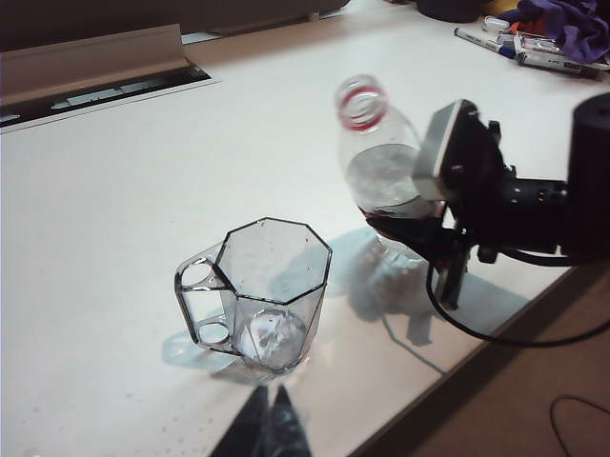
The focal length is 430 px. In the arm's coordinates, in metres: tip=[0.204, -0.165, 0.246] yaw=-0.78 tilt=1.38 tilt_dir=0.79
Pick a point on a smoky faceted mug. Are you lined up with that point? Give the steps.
Smoky faceted mug: pixel (270, 266)
Where the gripper would land, going straight down: below the picture
Error right in the picture ≈ -0.020 m
Error up in the picture ≈ 0.188 m
Picture right, in the arm's axes = (cos(yaw), sin(yaw)) = (cos(-0.78), sin(-0.78)) = (0.711, -0.703)
Picture up, in the arm's axes = (-sin(yaw), cos(yaw)) = (0.703, 0.711)
Move = error right · picture right + error up · picture up = -0.020 · (0.711, -0.703) + 0.188 · (0.703, 0.711) = (0.118, 0.148) m
Goal = tip + move = (0.204, -0.165) + (0.118, 0.148) = (0.322, -0.017) m
Distance to move = √(0.118² + 0.148²) = 0.189 m
Lined up (within 0.02 m)? 0.189 ≥ 0.02, so no
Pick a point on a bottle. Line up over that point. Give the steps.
Bottle: pixel (379, 140)
Where the gripper would land, going straight down: below the picture
Error right in the picture ≈ 0.057 m
Error up in the picture ≈ 0.237 m
Picture right, in the arm's axes = (cos(yaw), sin(yaw)) = (cos(-0.78), sin(-0.78)) = (0.711, -0.703)
Picture up, in the arm's axes = (-sin(yaw), cos(yaw)) = (0.703, 0.711)
Move = error right · picture right + error up · picture up = 0.057 · (0.711, -0.703) + 0.237 · (0.703, 0.711) = (0.207, 0.128) m
Goal = tip + move = (0.204, -0.165) + (0.207, 0.128) = (0.411, -0.037) m
Distance to move = √(0.207² + 0.128²) = 0.243 m
Already lined up (within 0.02 m)? 0.243 ≥ 0.02, so no
